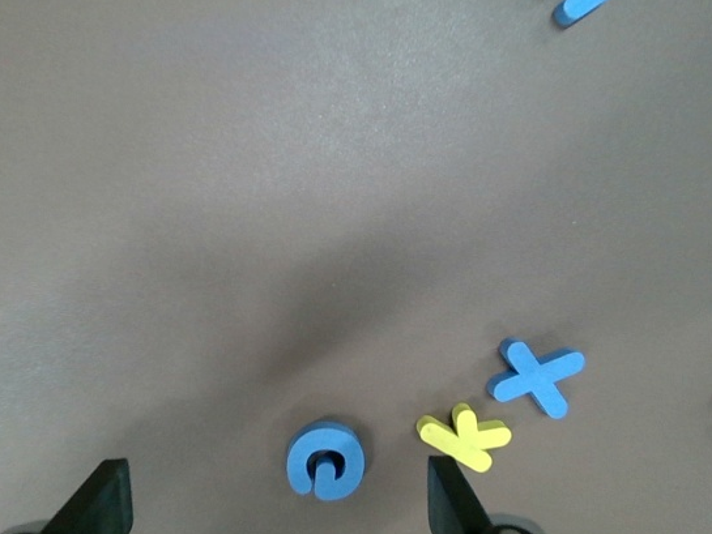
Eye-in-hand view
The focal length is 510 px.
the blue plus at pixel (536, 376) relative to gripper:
right 4 in, up 1 in and forward 1 in
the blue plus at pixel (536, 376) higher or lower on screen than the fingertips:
higher
